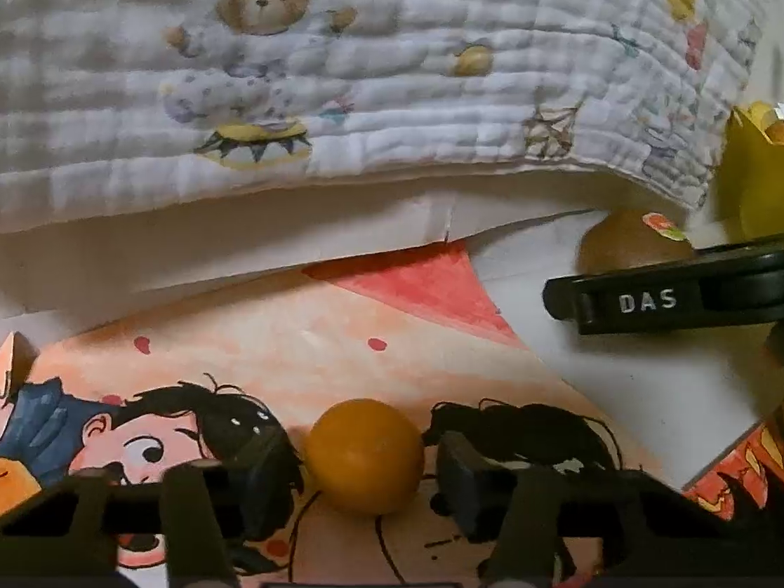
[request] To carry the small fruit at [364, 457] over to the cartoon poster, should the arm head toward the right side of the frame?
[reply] no
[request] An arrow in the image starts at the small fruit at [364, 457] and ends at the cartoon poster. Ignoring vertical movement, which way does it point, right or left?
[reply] left
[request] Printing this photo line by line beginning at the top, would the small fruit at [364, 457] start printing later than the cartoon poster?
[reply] yes
